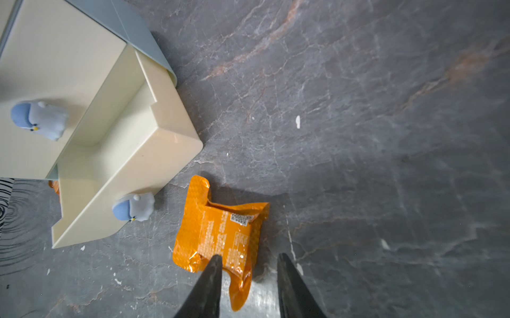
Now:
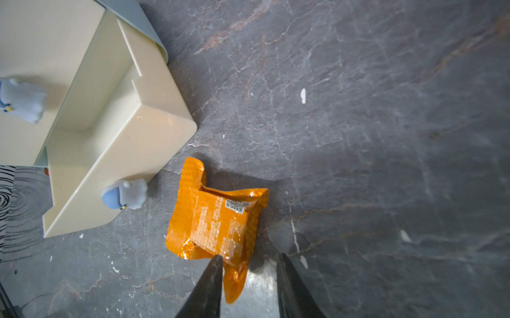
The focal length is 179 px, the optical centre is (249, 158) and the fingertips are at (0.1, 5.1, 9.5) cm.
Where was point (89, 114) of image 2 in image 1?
[99, 130]
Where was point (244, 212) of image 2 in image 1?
[248, 224]
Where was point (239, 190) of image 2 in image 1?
[242, 205]
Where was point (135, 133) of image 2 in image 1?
[150, 152]
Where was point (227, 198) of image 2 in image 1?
[232, 212]
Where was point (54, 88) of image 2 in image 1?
[74, 109]
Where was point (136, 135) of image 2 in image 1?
[150, 153]
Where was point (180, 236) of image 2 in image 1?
[187, 250]
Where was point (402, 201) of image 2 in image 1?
[381, 214]
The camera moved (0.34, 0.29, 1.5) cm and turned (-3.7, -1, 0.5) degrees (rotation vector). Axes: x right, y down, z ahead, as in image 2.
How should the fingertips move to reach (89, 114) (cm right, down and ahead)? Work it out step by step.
In image 1: (99, 130)
Lens distortion: small
Corrected for the turn = (99, 130) rotated by (3.7, 1, -0.5) degrees = (102, 120)
Shift in x = 102 − 89 = 13 px
Pixels from centre = 102 − 249 = -147 px
Depth = (focal length × move right − pixels from centre × move ahead) / shift = (179 × 0.34 − (-147) × 1.5) / 13 = (60.86 − (-220.5)) / 13 = 281.36 / 13 = 21.6 cm
Right of the camera ≈ -19.4 cm
Down from the camera ≈ -5.0 cm
From the fingertips = (right, down, depth) − fingertips = (-19.4, -5.0, 21.6) − (0.1, 5.1, 9.5) = (-19.5, -10.1, 12.1) cm
Would the fingertips close on that exact spot? no
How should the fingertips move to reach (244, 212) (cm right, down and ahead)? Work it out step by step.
In image 1: (248, 224)
Lens distortion: small
Corrected for the turn = (248, 224) rotated by (3.7, 1, -0.5) degrees = (252, 211)
Shift in x = 252 − 244 = 8 px, too small to triangulate
Depth by eye ≈ 10.1 cm
Right of the camera ≈ -0.3 cm
Down from the camera ≈ 2.8 cm
From the fingertips = (right, down, depth) − fingertips = (-0.3, 2.8, 10.1) − (0.1, 5.1, 9.5) = (-0.4, -2.3, 0.6) cm
Would the fingertips close on that exact spot? no
